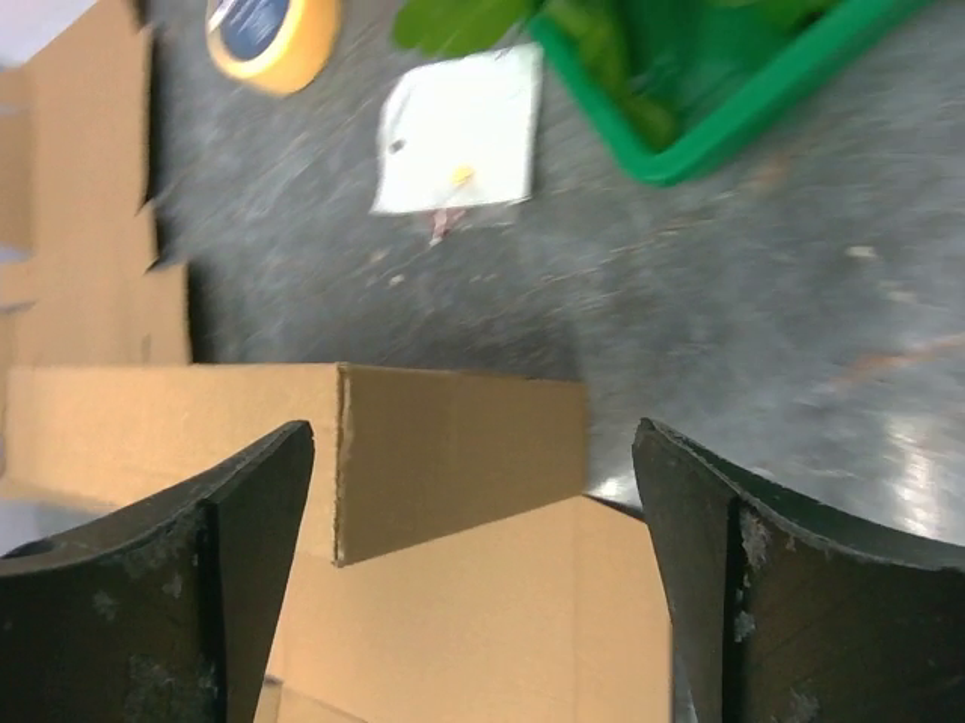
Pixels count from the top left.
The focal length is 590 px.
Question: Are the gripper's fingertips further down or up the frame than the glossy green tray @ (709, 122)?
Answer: down

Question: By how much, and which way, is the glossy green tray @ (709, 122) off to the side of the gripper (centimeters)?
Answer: 9.4 centimeters to the right

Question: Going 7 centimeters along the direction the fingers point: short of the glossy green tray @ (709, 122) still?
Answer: yes

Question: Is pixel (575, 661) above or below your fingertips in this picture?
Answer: below

